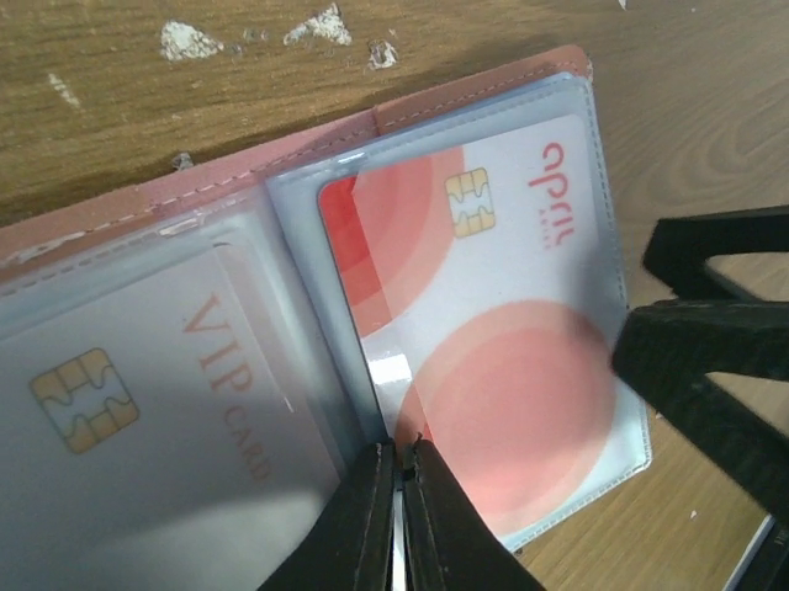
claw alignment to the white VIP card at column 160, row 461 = left: 33 mm, up: 23 mm
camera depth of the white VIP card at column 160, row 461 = 67 mm
